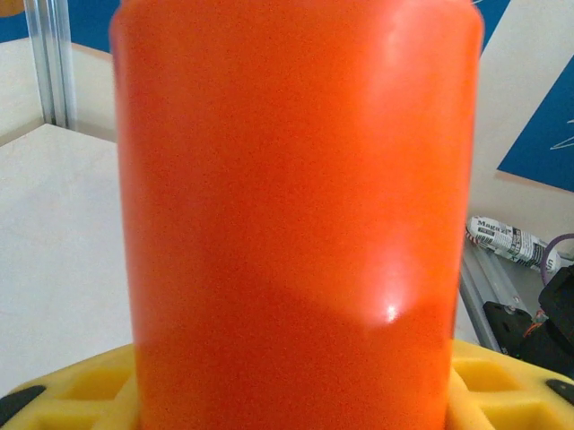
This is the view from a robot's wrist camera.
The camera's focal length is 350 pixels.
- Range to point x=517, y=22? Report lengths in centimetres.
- The camera is 49 cm from point x=517, y=22.
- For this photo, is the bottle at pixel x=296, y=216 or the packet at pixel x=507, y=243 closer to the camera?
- The bottle is nearer.
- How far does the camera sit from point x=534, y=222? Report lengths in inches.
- Approximately 26 in.
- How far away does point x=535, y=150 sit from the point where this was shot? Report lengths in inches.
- Around 23 in.
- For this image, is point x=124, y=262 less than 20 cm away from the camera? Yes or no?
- no
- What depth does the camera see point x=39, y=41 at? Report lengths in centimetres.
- 54 cm.
